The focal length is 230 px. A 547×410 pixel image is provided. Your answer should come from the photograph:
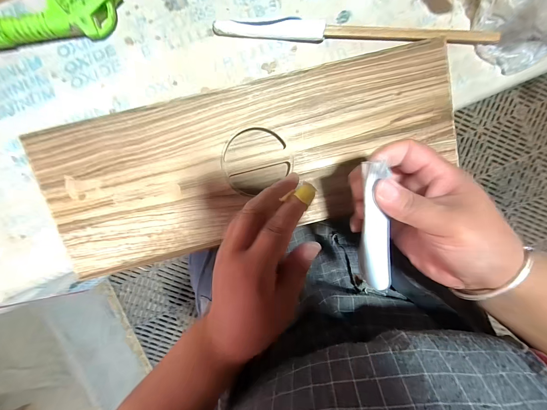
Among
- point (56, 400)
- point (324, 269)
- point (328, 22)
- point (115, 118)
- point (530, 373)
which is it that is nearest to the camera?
point (530, 373)

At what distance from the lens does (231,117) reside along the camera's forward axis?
0.23 meters

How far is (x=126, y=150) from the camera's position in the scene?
9.09 inches

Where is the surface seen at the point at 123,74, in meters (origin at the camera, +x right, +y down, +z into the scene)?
(-0.159, -0.139, 0.244)

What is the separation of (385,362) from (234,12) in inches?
13.65

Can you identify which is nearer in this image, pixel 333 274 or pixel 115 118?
pixel 115 118

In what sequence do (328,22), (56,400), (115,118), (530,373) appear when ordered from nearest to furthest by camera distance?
(530,373), (115,118), (328,22), (56,400)

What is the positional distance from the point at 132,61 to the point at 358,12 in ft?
0.81

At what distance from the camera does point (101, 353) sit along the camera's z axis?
47.35 inches

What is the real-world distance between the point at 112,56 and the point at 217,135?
0.464ft

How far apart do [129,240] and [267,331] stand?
17.4 centimetres

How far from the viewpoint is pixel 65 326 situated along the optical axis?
109.5 cm

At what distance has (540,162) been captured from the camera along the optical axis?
1.21 meters

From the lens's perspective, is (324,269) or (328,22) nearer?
(328,22)

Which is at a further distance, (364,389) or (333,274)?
(333,274)

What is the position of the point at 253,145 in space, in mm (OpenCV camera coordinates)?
(-22, -65, 252)

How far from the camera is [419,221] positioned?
15.6 centimetres

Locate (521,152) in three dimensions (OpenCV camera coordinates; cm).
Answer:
(127.9, -27.3, 118.9)

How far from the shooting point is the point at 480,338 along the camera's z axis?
0.17m

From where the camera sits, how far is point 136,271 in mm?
1086

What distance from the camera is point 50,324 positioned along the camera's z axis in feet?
3.47

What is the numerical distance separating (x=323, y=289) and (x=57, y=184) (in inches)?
11.80

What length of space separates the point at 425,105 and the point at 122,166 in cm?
32.2
